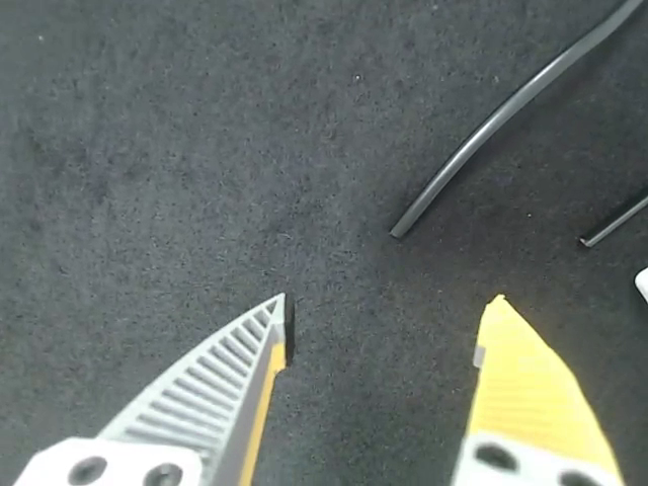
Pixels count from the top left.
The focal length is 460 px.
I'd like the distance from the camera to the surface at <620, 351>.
0.172 meters
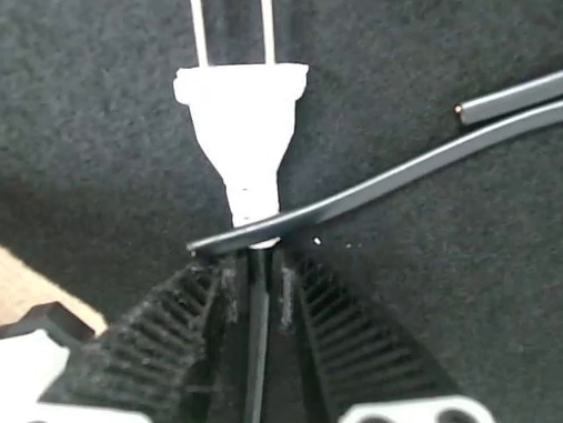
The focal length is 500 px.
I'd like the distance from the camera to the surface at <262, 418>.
0.139 meters
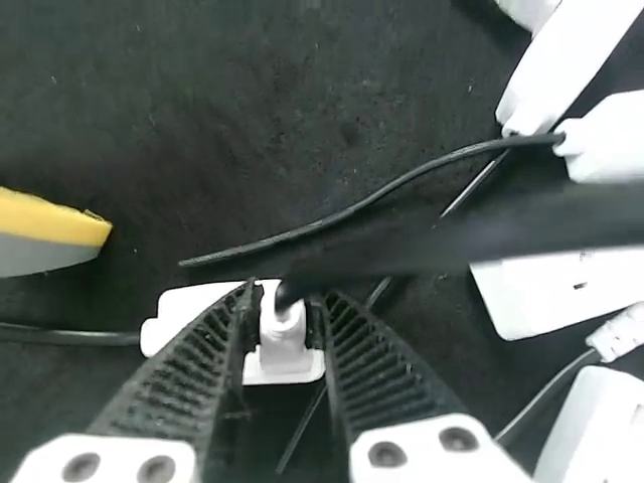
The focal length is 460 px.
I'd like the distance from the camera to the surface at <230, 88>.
0.172 meters
